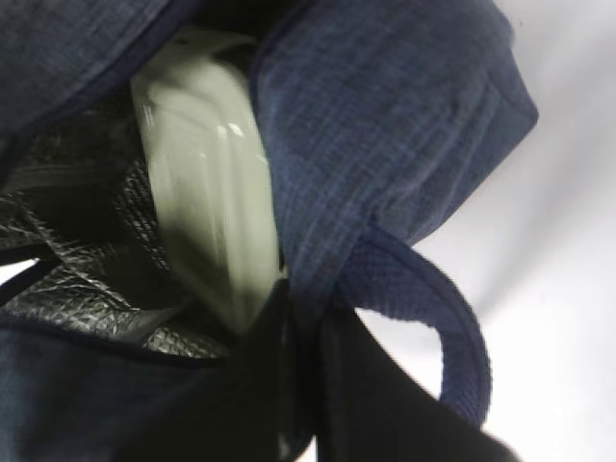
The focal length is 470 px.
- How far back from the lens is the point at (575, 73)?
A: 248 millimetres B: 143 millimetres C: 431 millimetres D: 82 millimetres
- A
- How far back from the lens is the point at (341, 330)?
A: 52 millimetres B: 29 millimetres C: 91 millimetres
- C
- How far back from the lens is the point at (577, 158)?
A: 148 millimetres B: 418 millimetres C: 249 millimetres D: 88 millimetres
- C
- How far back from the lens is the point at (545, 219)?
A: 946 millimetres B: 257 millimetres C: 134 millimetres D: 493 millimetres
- B
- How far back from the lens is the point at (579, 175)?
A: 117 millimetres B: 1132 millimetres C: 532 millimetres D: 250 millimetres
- D
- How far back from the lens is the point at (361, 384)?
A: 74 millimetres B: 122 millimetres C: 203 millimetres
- A
